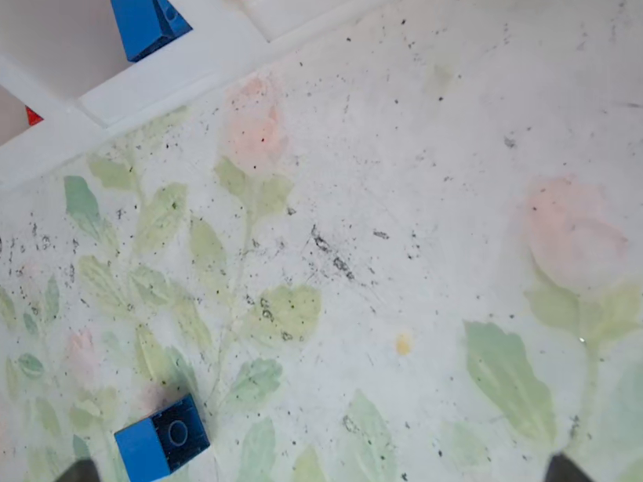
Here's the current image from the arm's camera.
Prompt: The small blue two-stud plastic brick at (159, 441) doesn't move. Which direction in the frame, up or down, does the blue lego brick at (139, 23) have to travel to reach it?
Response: down

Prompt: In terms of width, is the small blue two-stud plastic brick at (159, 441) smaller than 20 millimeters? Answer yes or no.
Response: No

